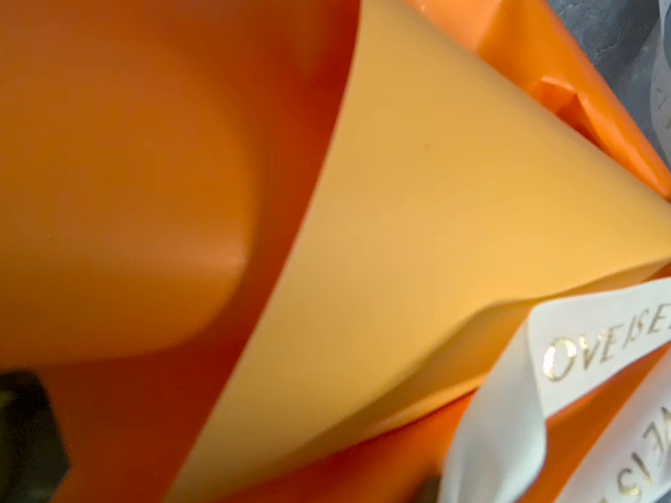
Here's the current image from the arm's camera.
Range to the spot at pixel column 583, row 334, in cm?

8.4 cm or so.

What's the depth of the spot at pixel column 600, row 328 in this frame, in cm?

The depth is 8.5 cm.

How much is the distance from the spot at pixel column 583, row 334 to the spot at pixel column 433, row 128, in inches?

It's about 2.0 in.

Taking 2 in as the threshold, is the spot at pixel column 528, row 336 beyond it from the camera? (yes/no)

yes

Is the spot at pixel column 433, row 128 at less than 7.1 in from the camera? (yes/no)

yes

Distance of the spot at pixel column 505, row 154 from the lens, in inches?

About 3.1 in.

